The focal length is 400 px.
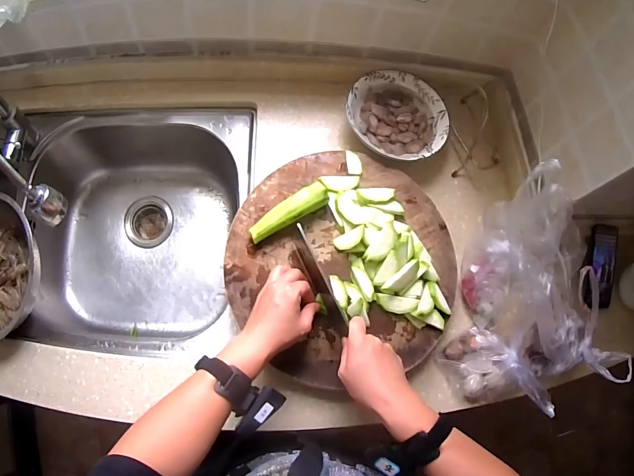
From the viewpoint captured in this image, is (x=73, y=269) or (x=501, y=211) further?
(x=73, y=269)

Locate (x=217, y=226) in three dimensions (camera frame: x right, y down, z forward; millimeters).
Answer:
(-208, -21, 807)

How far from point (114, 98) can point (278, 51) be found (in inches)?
12.65

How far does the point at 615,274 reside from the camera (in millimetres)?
629

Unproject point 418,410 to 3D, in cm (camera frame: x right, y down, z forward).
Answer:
(10.7, 19.1, 39.2)

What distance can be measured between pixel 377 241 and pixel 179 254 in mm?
442

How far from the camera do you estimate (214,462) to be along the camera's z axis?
0.483 meters

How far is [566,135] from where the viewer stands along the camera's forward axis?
0.526 metres

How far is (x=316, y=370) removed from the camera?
516 mm

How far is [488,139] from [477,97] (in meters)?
0.086

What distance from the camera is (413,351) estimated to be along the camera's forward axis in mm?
529

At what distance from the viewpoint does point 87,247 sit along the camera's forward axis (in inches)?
29.51

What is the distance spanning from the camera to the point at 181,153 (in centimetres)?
82.0

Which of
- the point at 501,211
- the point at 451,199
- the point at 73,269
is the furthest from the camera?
the point at 73,269

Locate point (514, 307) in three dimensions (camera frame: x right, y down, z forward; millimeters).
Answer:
(298, 112, 543)

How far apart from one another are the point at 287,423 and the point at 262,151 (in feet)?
1.419

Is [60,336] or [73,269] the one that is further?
[73,269]

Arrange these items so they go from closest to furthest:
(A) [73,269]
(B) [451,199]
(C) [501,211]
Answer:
(C) [501,211], (B) [451,199], (A) [73,269]

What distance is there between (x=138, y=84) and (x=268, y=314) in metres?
0.482

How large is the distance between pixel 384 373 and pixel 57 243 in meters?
0.716

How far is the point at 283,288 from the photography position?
46.8 centimetres

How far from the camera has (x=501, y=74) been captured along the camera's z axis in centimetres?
65.6
